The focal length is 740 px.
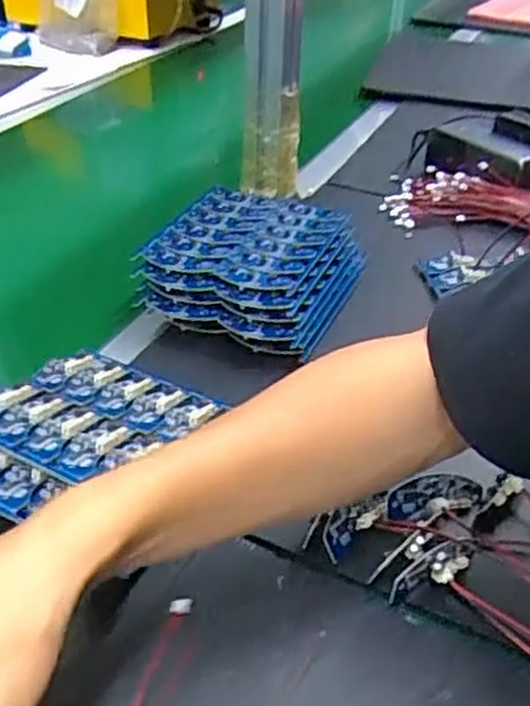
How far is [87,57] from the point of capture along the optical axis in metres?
1.254

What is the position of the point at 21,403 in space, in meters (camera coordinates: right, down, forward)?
(-0.158, 0.033, 0.472)

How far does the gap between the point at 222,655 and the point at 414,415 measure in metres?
0.157

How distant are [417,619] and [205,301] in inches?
11.34

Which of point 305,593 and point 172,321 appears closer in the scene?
point 305,593

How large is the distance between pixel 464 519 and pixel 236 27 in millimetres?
1142

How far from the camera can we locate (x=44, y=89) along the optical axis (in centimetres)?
112.2

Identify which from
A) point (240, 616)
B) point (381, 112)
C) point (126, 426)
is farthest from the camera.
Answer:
point (381, 112)

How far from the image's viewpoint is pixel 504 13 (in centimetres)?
147.1

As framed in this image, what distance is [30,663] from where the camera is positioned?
0.848ft

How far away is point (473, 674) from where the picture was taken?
0.374m

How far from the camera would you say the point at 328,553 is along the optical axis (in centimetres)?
42.2

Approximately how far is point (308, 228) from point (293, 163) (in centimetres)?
11.0

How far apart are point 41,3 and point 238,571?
1284 millimetres

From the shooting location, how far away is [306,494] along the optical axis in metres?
0.346

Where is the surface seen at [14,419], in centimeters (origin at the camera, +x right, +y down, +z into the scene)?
(-15.7, 4.2, 45.6)

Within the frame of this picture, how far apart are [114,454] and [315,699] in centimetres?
17.7

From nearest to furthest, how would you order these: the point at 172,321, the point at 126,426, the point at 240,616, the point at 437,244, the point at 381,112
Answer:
1. the point at 240,616
2. the point at 126,426
3. the point at 172,321
4. the point at 437,244
5. the point at 381,112

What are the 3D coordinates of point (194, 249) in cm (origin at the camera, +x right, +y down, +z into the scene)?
(-5.9, -8.6, 61.1)

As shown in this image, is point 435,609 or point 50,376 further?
point 50,376

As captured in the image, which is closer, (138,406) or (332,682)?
(332,682)

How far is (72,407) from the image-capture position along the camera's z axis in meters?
0.481

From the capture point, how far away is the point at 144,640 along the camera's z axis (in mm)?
378
